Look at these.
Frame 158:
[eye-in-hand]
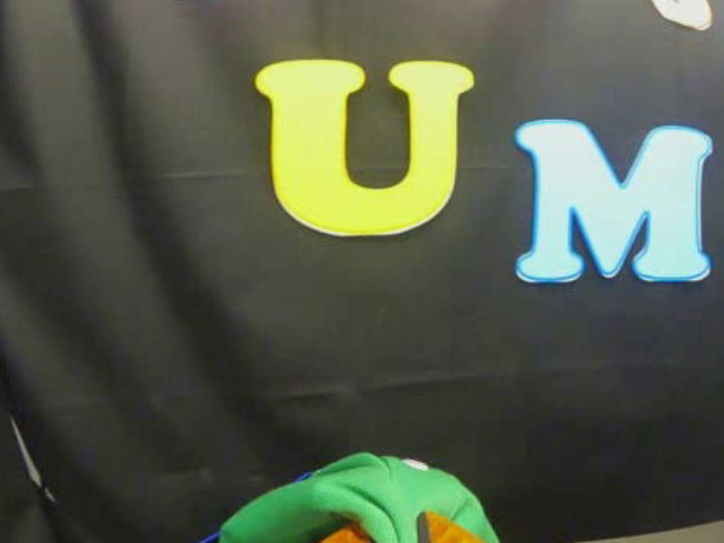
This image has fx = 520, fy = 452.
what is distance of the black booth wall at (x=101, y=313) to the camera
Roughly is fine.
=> 727 mm.
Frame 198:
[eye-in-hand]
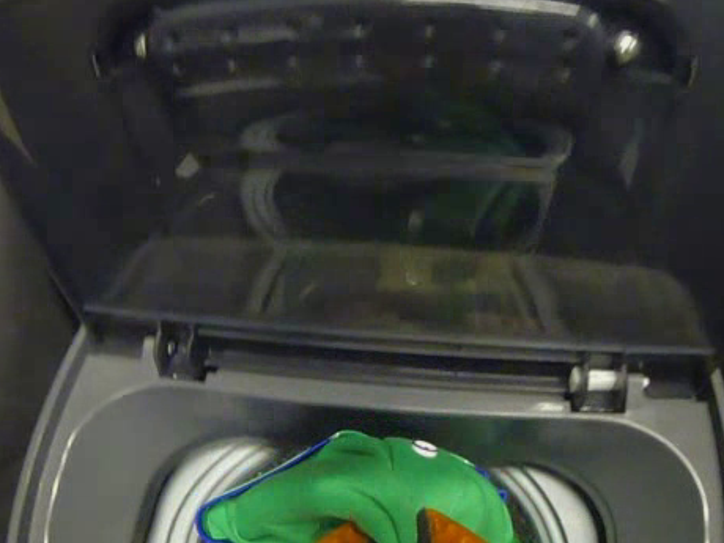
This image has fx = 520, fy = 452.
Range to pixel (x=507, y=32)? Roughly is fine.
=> 135 mm.
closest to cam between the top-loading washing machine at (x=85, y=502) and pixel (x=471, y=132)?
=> Pixel (x=471, y=132).
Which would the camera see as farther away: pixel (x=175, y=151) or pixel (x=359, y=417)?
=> Pixel (x=359, y=417).
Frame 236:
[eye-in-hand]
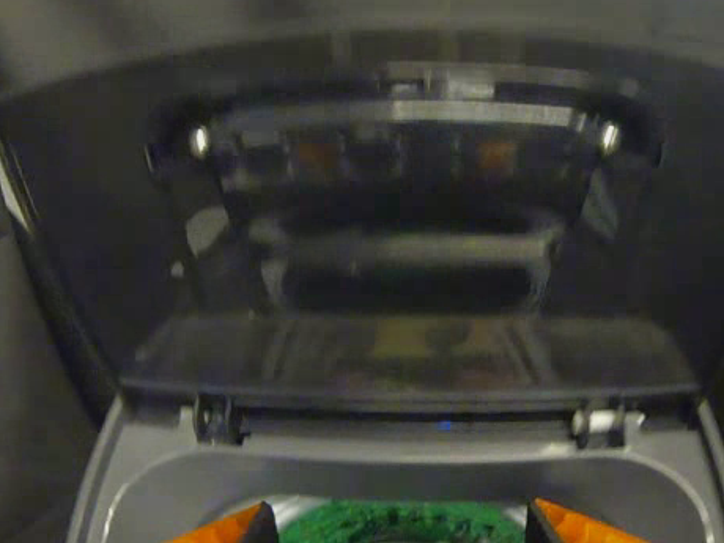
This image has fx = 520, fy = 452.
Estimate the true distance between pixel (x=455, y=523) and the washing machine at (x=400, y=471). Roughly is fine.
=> 47 mm.
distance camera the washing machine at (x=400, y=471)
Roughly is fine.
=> 271 mm.
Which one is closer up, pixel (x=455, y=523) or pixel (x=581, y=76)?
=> Pixel (x=581, y=76).
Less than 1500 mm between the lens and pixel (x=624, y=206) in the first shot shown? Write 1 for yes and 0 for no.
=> 1
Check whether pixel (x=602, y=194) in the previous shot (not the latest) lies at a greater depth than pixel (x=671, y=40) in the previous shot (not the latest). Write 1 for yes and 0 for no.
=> 1
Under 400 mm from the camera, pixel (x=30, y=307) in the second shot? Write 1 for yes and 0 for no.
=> 0
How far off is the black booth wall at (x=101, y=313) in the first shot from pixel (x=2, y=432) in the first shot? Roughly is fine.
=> 285 mm.
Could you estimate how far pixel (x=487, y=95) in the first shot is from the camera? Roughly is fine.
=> 772 mm.
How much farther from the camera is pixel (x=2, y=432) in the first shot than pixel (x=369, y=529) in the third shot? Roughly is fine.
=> 382 mm.
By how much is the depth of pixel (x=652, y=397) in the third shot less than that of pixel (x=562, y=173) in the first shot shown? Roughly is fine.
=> 522 mm.
